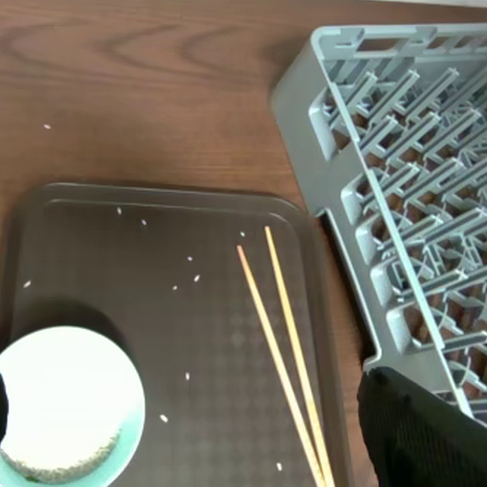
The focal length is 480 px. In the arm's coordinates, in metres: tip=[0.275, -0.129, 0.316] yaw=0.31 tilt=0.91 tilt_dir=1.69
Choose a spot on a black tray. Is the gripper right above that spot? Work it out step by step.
Black tray: at (103, 262)
Where the gripper would land: (92, 428)
Gap right in the picture ≈ -0.001 m
Gap up in the picture ≈ 0.140 m
Picture right, in the arm's axes = (cos(yaw), sin(yaw)) = (cos(0.31), sin(0.31)) = (0.952, 0.305)
Picture up, in the arm's axes = (-sin(yaw), cos(yaw)) = (-0.305, 0.952)
Move = gap right × picture right + gap up × picture up = -0.001 × (0.952, 0.305) + 0.140 × (-0.305, 0.952) = (-0.044, 0.133) m
New position = tip + move = (0.275, -0.129) + (-0.044, 0.133) = (0.231, 0.004) m
Length of the move = √((-0.044)² + 0.133²) = 0.140 m
Lined up (within 0.02 m)? 0.140 ≥ 0.02, so no
